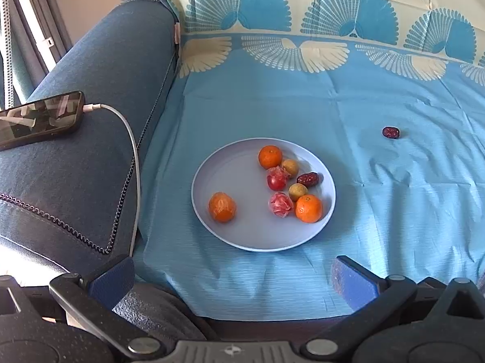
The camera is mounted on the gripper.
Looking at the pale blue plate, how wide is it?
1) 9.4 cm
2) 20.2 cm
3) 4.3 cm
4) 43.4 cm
2)

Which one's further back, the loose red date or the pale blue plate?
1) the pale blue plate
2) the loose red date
2)

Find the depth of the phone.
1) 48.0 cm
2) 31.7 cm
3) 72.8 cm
2)

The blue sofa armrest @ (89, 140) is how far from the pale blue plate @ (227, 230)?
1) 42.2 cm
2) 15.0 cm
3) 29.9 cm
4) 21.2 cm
4)

